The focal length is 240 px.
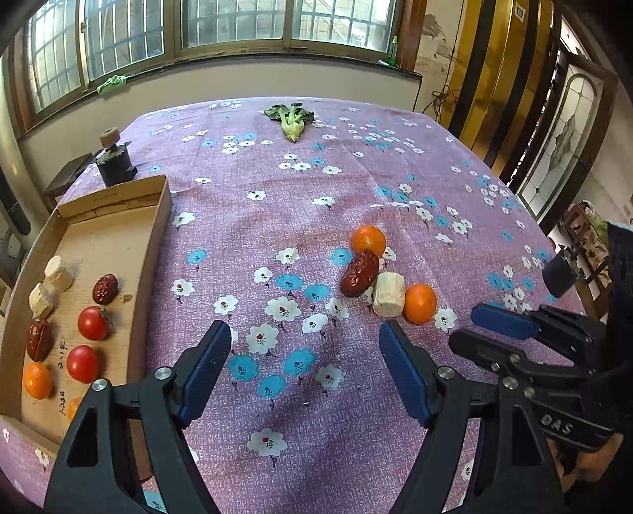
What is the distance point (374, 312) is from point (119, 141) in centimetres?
61.5

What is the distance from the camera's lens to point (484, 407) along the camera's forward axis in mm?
55

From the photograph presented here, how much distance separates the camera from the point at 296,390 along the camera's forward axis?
0.153 metres

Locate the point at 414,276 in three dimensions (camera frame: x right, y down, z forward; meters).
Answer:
(0.109, 0.017, 0.225)

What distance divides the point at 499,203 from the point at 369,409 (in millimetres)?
436

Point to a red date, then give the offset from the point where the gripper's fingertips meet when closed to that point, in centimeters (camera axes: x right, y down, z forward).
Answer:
(359,273), offset (4.5, -2.3, 6.5)

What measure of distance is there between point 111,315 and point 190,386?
171 millimetres

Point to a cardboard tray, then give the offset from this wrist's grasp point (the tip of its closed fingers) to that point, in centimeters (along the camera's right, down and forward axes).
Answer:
(152,253), offset (-13.8, -4.0, 6.2)

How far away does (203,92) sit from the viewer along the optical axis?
3.160 feet

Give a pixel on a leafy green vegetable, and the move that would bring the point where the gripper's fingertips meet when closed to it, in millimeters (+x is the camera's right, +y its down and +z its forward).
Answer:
[291,119], offset (-24, -296, 270)

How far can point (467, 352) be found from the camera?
0.117m

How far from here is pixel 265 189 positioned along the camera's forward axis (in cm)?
29.0

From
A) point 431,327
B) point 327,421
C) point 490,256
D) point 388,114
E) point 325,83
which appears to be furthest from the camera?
point 325,83

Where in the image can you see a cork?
(110, 137)

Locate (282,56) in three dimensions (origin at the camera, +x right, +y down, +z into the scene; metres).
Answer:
(-0.111, -1.010, 0.898)

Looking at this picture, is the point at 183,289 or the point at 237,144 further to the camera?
the point at 237,144

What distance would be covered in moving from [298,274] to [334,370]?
0.090 metres

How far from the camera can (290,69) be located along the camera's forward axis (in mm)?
963

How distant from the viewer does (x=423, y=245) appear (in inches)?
9.82

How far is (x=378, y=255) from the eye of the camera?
22.2cm

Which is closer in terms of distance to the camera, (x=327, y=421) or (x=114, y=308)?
(x=327, y=421)
